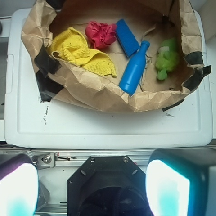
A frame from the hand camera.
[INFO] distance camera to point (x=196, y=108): 299mm.
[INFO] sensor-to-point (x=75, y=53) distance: 267mm.
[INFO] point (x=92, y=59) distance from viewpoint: 280mm.
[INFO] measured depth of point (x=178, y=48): 278mm.
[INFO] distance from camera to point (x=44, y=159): 258mm.
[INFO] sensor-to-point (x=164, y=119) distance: 289mm.
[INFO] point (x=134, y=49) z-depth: 289mm.
